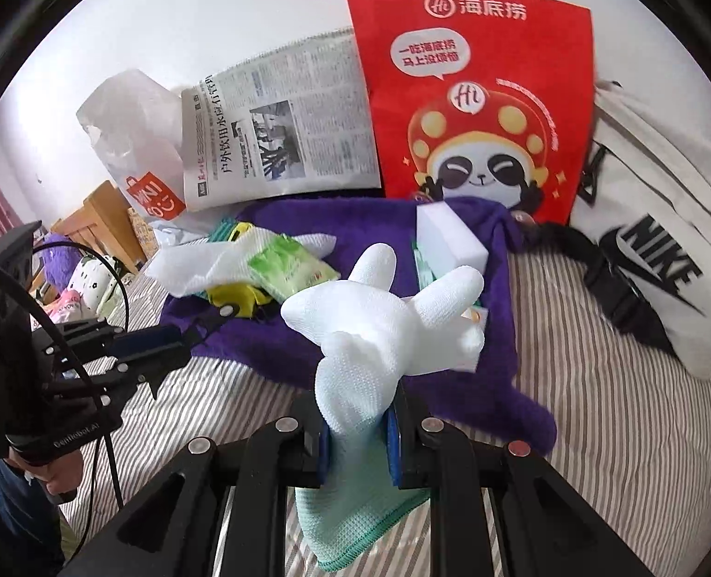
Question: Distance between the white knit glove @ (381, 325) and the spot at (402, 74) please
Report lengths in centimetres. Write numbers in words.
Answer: Twenty-six centimetres

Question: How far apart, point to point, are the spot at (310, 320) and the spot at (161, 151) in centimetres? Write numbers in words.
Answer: Thirty-six centimetres

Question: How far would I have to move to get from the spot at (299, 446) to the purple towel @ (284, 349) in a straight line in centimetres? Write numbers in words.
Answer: Seventeen centimetres

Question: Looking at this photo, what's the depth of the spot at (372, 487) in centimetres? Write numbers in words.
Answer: Eight centimetres

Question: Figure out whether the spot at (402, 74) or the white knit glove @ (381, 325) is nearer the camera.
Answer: The white knit glove @ (381, 325)

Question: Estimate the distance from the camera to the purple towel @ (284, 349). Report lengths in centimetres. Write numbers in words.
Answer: Twenty-three centimetres

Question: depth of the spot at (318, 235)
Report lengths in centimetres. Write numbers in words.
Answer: Thirty centimetres

